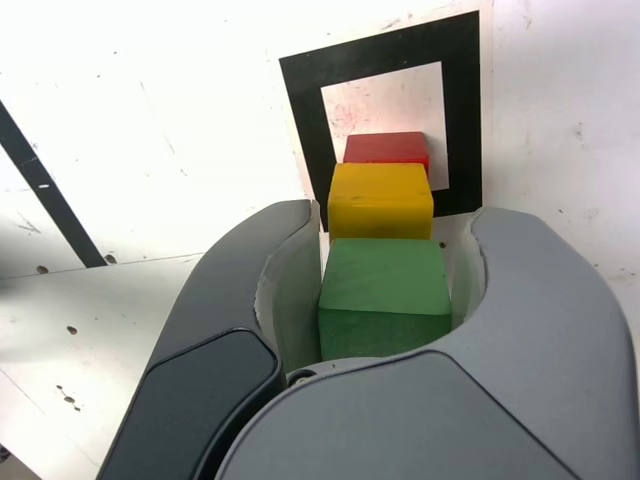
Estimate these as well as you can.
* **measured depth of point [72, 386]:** 0.391 m.
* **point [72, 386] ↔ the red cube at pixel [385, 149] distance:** 0.394 m.
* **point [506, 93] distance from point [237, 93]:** 0.139 m.
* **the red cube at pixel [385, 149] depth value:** 0.195 m.
